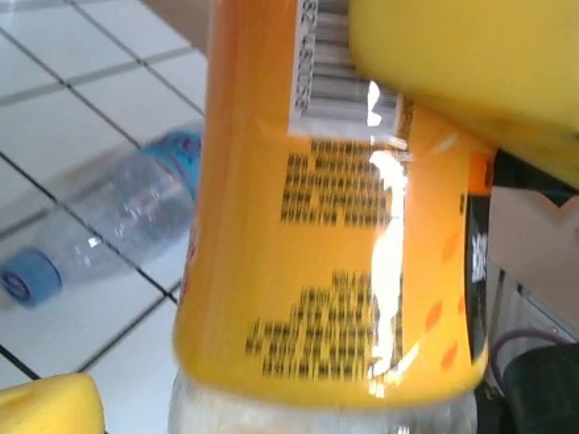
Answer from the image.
- If this photo were rotated a quarter turn anticlockwise, which part would the blue cap seen at <28, 275> end up in, top or bottom?
1) bottom 2) top
- 1) bottom
- Suppose a robot must pull the blue cap seen at <28, 275>, not push it, so it lines up with the image centre. Which side of the blue cap seen at <28, 275> should the gripper hold, right or left?
1) left 2) right
- 2) right
